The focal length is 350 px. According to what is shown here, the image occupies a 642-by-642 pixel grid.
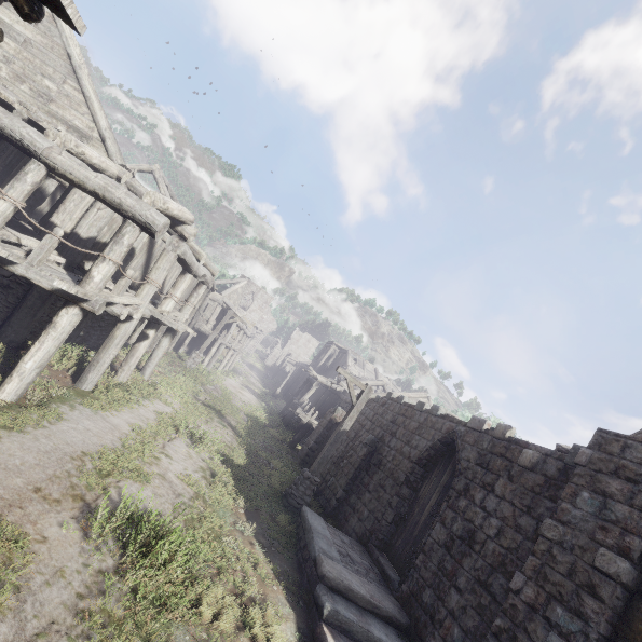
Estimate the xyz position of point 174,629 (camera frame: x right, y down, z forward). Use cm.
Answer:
(-201, 423, 467)

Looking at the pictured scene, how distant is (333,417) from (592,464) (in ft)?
43.5

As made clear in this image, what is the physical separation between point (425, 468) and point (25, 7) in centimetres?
1233

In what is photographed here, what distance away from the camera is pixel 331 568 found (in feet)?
24.1

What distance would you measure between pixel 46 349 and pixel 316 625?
24.8 feet

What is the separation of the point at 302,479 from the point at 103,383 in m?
6.84

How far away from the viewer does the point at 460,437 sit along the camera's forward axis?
32.0 feet

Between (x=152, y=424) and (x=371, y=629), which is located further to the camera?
(x=152, y=424)

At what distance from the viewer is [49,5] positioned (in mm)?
3861

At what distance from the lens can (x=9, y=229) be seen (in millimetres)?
8445

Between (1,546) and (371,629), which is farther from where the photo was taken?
(371,629)

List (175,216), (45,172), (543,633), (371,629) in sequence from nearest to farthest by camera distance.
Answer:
(543,633)
(371,629)
(45,172)
(175,216)

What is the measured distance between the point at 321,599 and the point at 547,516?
4.60 metres

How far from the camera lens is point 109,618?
4.05 metres

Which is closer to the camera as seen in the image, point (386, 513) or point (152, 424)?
point (152, 424)

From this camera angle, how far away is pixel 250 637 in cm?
538

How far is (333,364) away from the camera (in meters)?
49.2

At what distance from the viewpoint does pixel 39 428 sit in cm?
620

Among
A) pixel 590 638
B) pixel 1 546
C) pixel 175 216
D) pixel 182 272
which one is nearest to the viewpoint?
pixel 1 546

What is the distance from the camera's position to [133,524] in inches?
203

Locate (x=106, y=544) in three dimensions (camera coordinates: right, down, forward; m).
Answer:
(-3.08, 3.21, 4.91)

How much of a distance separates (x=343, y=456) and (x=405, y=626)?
7.74 metres

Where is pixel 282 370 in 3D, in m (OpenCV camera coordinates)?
(-8.09, 10.42, 71.68)
